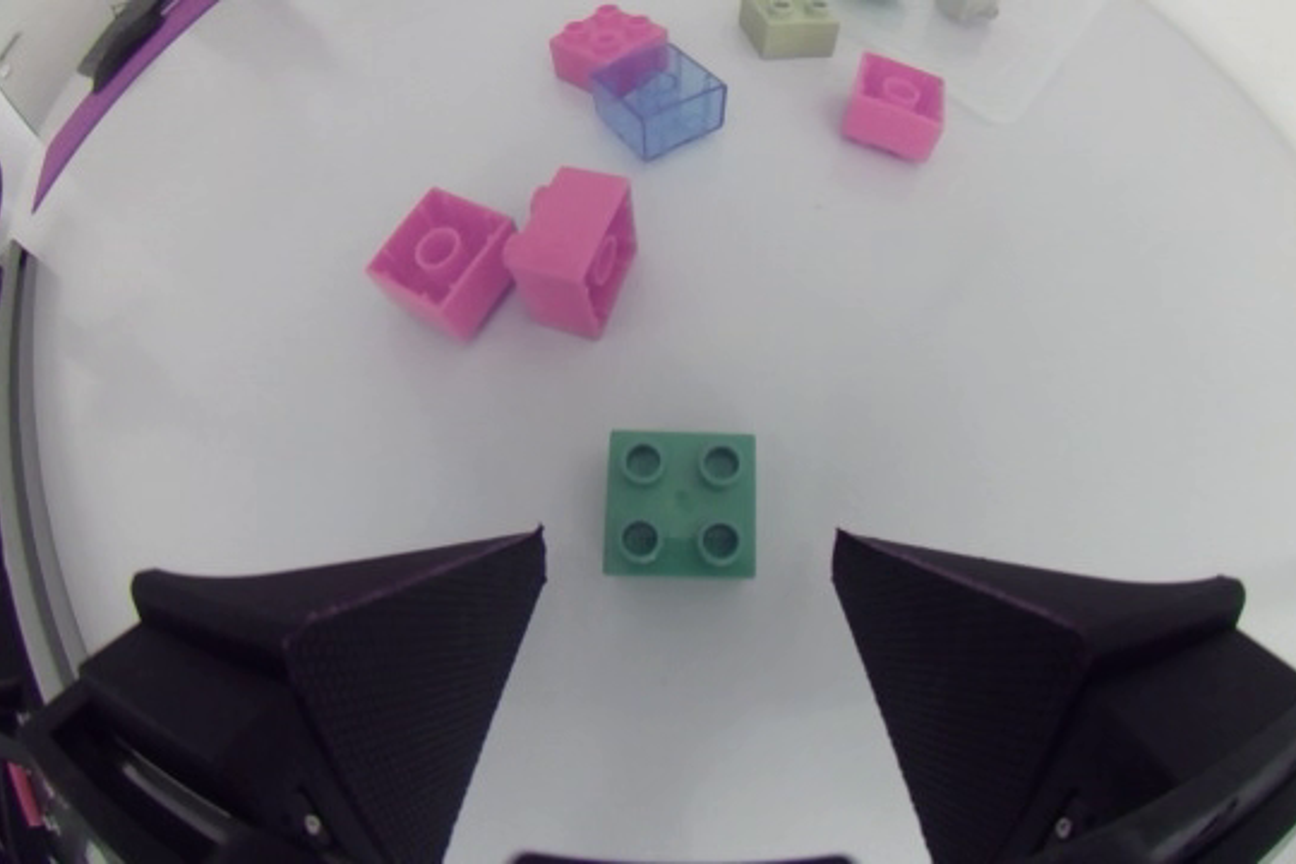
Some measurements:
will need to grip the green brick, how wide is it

31mm.

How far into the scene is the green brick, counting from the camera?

112mm.

